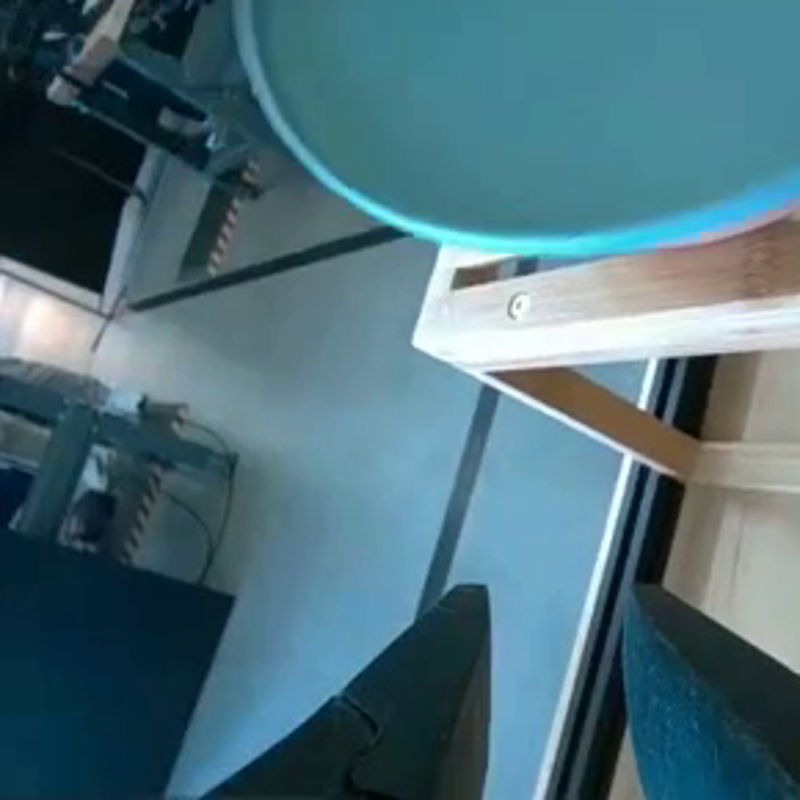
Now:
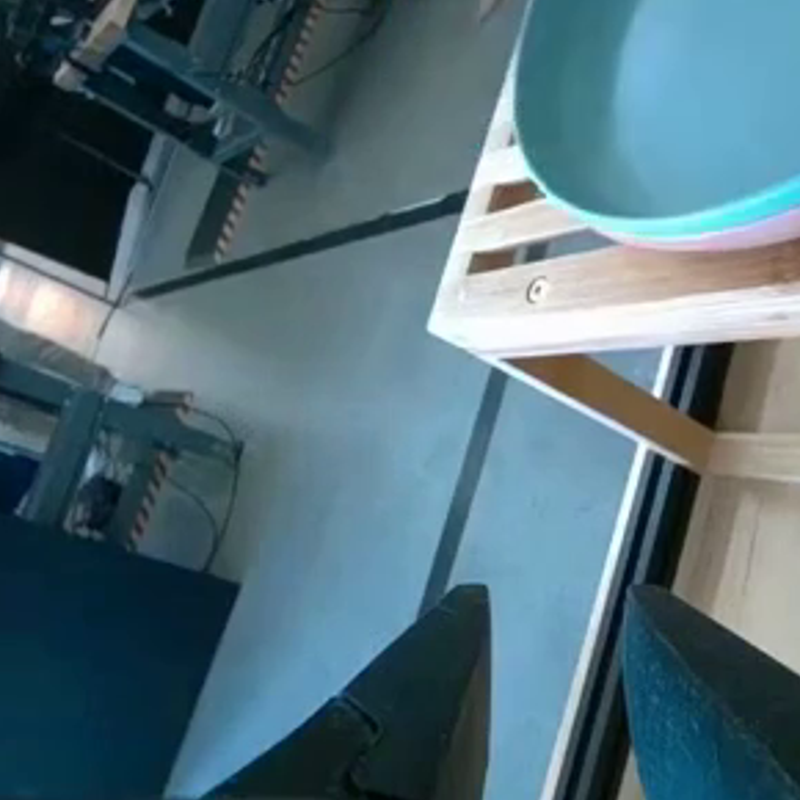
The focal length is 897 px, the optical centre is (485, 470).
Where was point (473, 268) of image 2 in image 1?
[456, 284]
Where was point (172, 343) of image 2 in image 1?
[166, 355]
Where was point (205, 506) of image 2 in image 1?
[200, 518]
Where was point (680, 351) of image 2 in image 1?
[663, 364]
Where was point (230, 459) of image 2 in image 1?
[225, 471]
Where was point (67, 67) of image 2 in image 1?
[60, 82]
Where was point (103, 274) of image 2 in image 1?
[97, 287]
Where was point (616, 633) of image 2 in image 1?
[606, 638]
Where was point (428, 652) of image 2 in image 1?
on the gripper
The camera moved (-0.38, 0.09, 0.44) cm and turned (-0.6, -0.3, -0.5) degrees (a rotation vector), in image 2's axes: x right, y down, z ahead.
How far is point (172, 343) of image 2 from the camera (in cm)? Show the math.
Same point in image 1: (166, 355)
Lens distortion: small
Without the rotation = (166, 355) rotated by (0.6, 0.3, 0.5) degrees = (172, 343)
Parallax in x = 172 − 172 = 0 px, too small to triangulate
Estimated depth ≈ 406.4 cm
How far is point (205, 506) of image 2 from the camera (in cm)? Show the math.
Same point in image 1: (200, 518)
Lens distortion: small
Without the rotation = (200, 518) rotated by (0.6, 0.3, 0.5) degrees = (205, 506)
Parallax in x = 205 − 205 = 0 px, too small to triangulate
Estimated depth ≈ 306.2 cm
